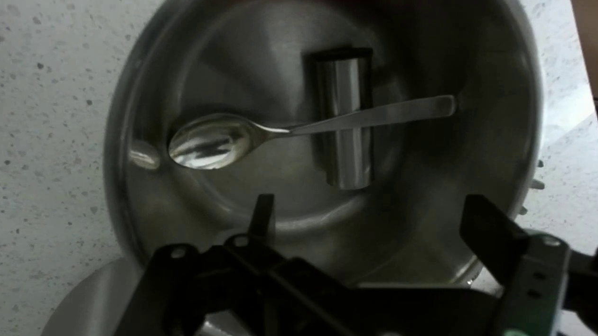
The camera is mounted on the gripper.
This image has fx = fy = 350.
Looking at this photo, what's the depth of the silver pot located at (499, 105)?
~186 millimeters
Work out how far the spoon located at (211, 140) is from the camera's viewpoint.
~195 millimeters
What is the distance between the camera and the small shiny metal cylinder located at (347, 162)?
~218 millimeters
